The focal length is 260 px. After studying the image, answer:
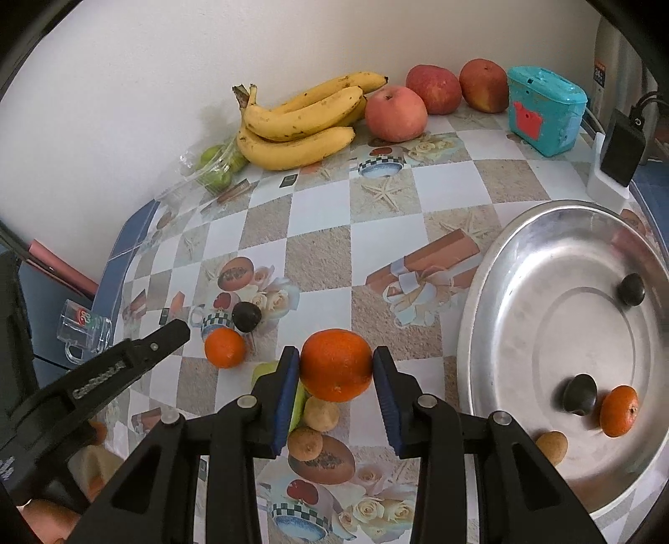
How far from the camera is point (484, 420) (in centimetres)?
6.8

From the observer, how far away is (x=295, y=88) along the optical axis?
0.308 metres

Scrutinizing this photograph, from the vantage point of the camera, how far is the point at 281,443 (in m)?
0.068

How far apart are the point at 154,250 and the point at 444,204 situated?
1.431 feet

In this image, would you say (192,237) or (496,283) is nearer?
(496,283)

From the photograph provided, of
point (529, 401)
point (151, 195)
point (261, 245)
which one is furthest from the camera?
point (151, 195)

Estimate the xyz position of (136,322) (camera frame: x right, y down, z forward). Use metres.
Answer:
(-0.310, 0.055, 0.316)

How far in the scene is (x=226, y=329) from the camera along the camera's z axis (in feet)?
0.699

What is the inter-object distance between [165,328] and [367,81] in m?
0.336

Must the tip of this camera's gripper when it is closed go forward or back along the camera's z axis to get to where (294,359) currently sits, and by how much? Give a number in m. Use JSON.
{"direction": "back", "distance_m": 0.022}

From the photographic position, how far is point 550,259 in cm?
14.5

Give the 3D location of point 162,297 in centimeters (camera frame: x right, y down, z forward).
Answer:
(-24.4, 1.4, 30.7)

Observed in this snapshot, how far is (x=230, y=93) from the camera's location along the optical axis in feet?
1.030

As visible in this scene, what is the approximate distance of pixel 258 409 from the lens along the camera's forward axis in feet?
0.239

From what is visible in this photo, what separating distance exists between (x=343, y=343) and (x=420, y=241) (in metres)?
0.120

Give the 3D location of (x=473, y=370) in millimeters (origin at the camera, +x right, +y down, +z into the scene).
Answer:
(79, 47, 124)

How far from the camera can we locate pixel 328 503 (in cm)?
13.8

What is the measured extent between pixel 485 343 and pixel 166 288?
0.375 m

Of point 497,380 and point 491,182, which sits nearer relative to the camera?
point 497,380

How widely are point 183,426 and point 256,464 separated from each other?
15.0cm

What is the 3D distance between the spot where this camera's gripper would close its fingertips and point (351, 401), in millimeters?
60

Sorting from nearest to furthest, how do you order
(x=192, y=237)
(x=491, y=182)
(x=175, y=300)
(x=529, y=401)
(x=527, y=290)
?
1. (x=529, y=401)
2. (x=527, y=290)
3. (x=491, y=182)
4. (x=175, y=300)
5. (x=192, y=237)

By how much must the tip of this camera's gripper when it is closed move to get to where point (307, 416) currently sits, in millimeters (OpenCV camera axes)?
(-18, 50, 26)

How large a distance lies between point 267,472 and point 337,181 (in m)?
0.285

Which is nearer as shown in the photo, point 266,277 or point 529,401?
point 529,401

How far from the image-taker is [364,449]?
0.494 feet

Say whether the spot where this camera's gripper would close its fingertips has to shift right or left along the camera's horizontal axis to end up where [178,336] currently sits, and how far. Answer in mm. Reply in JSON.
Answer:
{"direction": "left", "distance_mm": 109}
